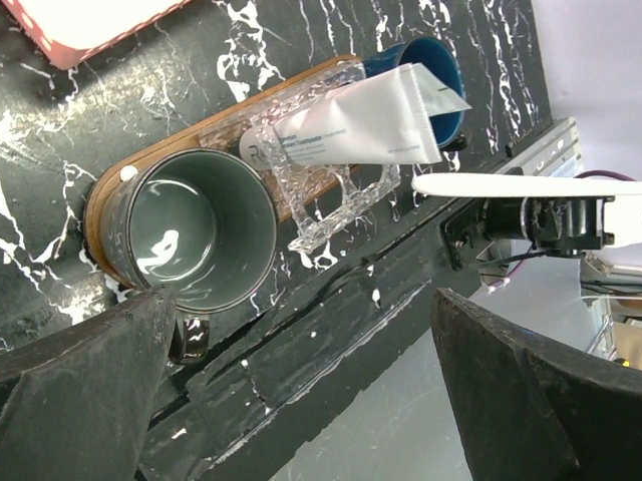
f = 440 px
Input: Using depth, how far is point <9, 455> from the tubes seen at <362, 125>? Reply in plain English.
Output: Going straight from point <9, 455> to the tubes seen at <362, 125> covers 19.9cm.
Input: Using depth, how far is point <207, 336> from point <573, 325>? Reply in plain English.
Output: The distance of point <207, 336> from point <573, 325> is about 75.5cm.
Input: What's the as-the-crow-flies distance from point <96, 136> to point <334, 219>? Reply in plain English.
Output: Point <96, 136> and point <334, 219> sit about 17.7cm from each other.
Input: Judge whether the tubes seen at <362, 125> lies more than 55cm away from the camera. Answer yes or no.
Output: No.
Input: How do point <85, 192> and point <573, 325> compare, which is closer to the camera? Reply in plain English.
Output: Of the two, point <85, 192> and point <573, 325>, the one nearest the camera is point <85, 192>.
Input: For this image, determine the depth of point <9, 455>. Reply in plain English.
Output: As far as I can tell, point <9, 455> is 6.6cm from the camera.
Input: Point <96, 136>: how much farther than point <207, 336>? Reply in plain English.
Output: The depth offset of point <96, 136> relative to point <207, 336> is 5.2cm.
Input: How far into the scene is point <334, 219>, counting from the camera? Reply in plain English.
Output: Along the camera's viewing axis, point <334, 219> is 30.1cm out.
